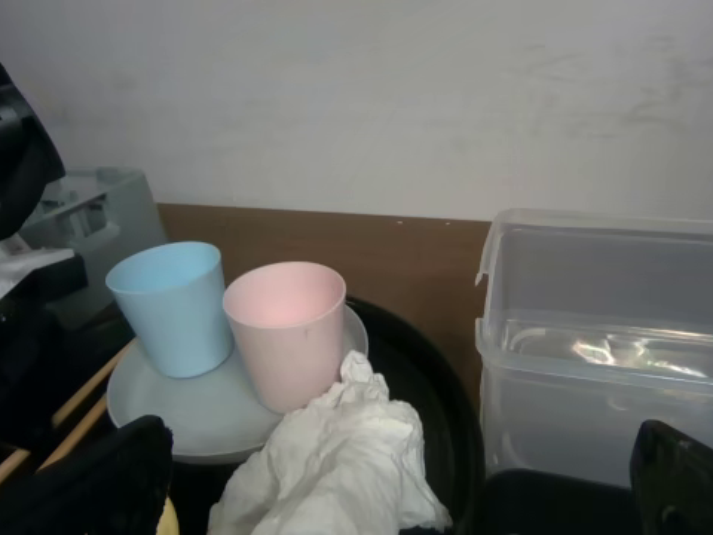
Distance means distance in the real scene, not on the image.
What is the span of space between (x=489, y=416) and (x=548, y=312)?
0.166m

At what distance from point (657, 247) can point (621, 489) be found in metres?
0.193

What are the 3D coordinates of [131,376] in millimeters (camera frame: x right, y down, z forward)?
(-163, 80, 366)

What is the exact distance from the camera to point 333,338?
0.973 feet

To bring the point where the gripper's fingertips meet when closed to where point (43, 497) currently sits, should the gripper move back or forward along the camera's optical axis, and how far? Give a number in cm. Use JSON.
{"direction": "back", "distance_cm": 2.7}

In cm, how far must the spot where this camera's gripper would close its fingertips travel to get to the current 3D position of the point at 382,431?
16.8

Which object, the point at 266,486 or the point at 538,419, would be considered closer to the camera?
the point at 538,419

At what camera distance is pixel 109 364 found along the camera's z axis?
39.8 cm

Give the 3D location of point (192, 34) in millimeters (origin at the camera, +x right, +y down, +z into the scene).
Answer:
(-201, -287, 610)

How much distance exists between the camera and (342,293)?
30.2 centimetres

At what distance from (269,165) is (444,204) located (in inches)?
9.57

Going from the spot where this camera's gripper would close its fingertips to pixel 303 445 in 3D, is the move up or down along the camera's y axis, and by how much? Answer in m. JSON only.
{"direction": "down", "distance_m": 0.062}

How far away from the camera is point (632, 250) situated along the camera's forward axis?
346 millimetres

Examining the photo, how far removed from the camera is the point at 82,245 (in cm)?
47.0

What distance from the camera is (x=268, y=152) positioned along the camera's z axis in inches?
25.86

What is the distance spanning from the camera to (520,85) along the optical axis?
20.60 inches

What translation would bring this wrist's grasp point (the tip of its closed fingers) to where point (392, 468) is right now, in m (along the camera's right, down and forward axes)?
(0.010, 0.065, 0.144)

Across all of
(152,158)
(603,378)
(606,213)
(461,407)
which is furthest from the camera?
(152,158)

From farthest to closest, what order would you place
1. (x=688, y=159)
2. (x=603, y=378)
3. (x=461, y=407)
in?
(x=688, y=159), (x=461, y=407), (x=603, y=378)

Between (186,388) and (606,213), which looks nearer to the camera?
(186,388)

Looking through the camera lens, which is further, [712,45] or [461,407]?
[712,45]

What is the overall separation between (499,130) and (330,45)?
22.1 cm

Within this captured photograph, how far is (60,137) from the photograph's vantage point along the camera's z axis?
747 millimetres

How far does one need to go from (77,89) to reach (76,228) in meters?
0.336

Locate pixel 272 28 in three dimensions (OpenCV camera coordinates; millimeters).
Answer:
(-98, -282, 577)

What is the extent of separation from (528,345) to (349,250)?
10.00 inches

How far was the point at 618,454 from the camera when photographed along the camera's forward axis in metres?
0.232
